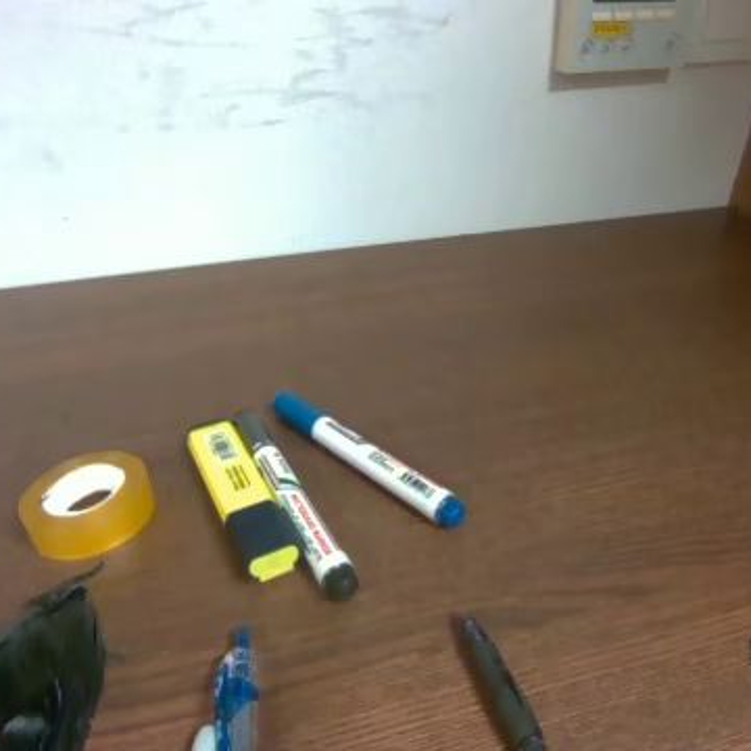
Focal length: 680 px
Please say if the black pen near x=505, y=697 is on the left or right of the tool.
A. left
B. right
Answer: B
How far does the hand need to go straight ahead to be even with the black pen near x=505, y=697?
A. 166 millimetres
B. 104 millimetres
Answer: B
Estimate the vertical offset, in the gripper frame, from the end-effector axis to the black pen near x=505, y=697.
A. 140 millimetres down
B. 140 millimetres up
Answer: A
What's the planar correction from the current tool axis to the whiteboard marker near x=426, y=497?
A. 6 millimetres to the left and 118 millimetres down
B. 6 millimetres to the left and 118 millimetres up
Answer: A
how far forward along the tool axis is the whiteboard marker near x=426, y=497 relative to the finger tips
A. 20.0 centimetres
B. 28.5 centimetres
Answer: A
